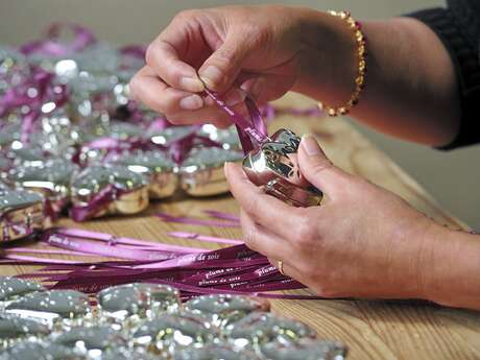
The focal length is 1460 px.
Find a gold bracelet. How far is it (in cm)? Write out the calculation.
Pixel: (360, 66)
Endpoints: (345, 114), (349, 12)
Span in pixels = √((349 − 345)² + (114 − 12)²) = 102 px
True span ≈ 6.6 cm
Distance from the camera = focal length × true span ÷ span in pixels = 1460 × 6.6 ÷ 102 = 94.5 cm
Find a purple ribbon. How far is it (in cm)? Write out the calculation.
Pixel: (243, 124)
Endpoints: (207, 89), (262, 142)
Span in pixels = √((262 − 207)² + (142 − 89)²) = 76 px
True span ≈ 4.3 cm
Distance from the camera = focal length × true span ÷ span in pixels = 1460 × 4.3 ÷ 76 = 82.6 cm
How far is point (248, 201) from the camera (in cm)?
74.6
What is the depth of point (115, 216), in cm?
90.0
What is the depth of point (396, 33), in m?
0.98
